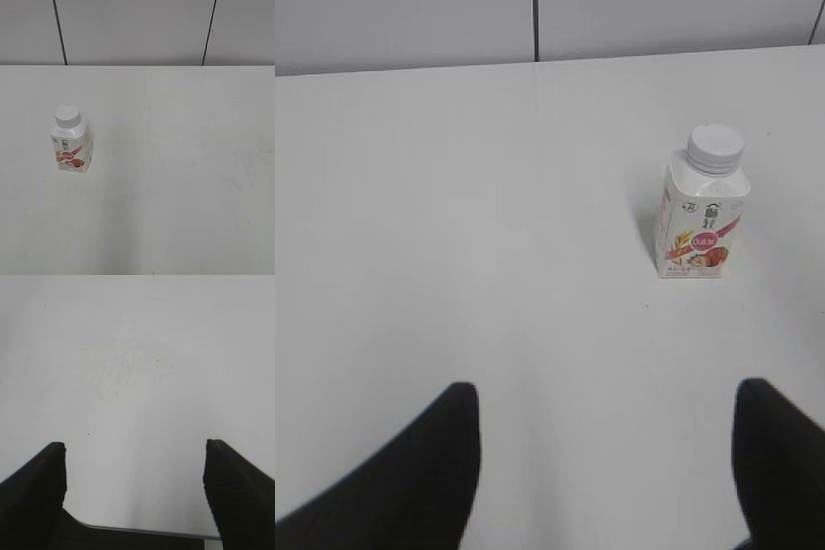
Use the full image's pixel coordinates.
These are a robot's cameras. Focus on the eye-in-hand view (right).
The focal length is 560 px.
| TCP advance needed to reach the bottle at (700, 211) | 28 cm |
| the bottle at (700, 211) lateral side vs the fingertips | right |
